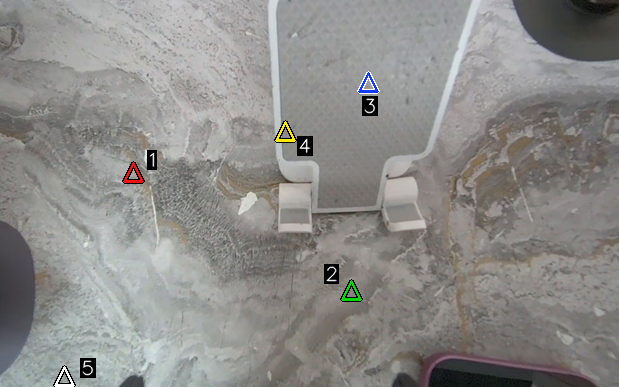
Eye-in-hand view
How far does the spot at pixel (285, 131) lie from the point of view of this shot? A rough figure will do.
The spot at pixel (285, 131) lies at roughly 13 centimeters from the camera.
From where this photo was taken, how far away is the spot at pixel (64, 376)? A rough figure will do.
The distance from the camera to the spot at pixel (64, 376) is 14 centimeters.
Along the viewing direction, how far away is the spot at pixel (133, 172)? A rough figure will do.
The estimated depth of the spot at pixel (133, 172) from the camera is 17 centimeters.
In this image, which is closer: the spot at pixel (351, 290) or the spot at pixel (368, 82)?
In the comparison between the spot at pixel (351, 290) and the spot at pixel (368, 82), the closer to the camera is the spot at pixel (368, 82).
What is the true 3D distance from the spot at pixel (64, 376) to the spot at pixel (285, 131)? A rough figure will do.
The vector from the spot at pixel (64, 376) to the spot at pixel (285, 131) has a length of 15 centimeters.
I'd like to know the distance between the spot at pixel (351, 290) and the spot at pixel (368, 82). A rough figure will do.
The segment joining the spot at pixel (351, 290) and the spot at pixel (368, 82) has a length of 9 centimeters.
